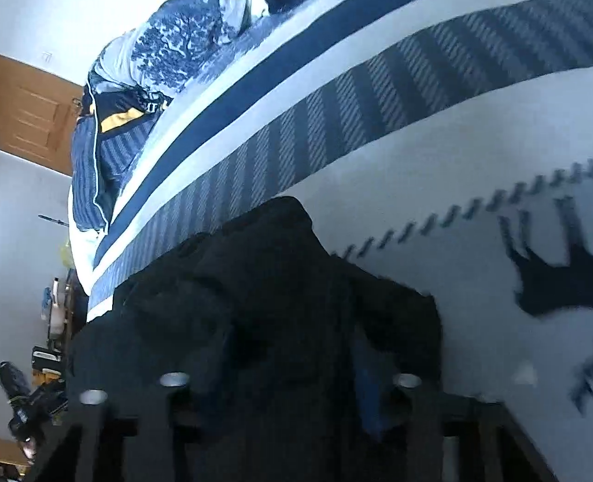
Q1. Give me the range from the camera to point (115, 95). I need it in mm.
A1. 643 millimetres.

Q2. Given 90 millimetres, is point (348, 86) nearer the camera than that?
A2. Nope.

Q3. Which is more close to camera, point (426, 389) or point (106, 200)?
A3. Point (426, 389).

